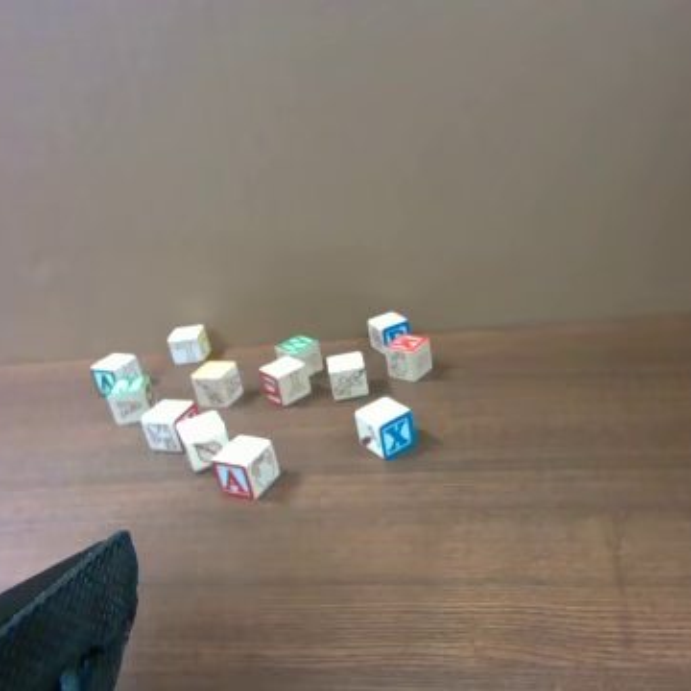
Sideways adjustment for the white cube seen at (386, 419)? Reply in plain English.
Answer:
It's 3.8 centimetres left.
Given the gripper's current pointing direction, how far ahead of the fingertips is the white cube seen at (386, 419)? Reply in plain English.
Answer:
The white cube seen at (386, 419) is 31.1 centimetres ahead.
